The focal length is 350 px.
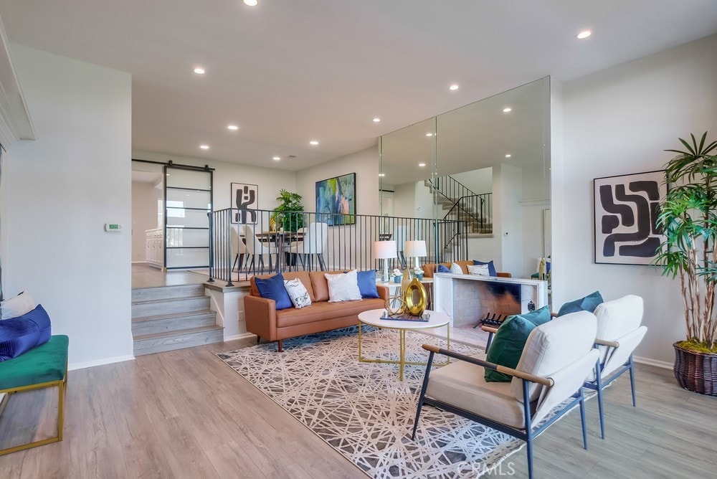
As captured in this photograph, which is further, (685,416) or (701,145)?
(701,145)

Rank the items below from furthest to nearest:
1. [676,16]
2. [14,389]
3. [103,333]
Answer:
[103,333] > [676,16] > [14,389]

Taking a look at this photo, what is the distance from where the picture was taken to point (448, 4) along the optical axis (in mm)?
2838

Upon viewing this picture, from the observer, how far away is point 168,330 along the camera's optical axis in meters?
4.41

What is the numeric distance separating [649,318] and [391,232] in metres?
3.77

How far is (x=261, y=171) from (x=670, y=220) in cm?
816

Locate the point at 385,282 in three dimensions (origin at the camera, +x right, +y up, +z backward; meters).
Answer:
(0.43, -0.70, -5.64)

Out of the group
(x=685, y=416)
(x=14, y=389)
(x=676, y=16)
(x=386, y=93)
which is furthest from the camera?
(x=386, y=93)

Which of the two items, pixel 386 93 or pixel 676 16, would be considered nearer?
pixel 676 16

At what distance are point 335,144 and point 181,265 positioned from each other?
4500 mm

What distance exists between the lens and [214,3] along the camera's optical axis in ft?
9.18

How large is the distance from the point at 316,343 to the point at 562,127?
401 cm

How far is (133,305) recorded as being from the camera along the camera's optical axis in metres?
4.45

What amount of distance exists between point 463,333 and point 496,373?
2.85 metres

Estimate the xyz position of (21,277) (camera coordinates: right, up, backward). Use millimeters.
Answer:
(-3191, -356, -3322)

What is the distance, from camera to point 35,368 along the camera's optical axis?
2.25m

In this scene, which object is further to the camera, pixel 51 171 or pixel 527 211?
pixel 527 211

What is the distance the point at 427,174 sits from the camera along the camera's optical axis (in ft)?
18.3

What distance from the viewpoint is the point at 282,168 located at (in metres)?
9.33

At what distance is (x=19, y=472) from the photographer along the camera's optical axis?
1.94 m

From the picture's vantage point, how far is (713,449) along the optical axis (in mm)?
2133

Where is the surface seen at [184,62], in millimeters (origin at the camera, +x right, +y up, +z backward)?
(-1842, 1872, -3721)

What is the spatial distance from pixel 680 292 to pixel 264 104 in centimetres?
529
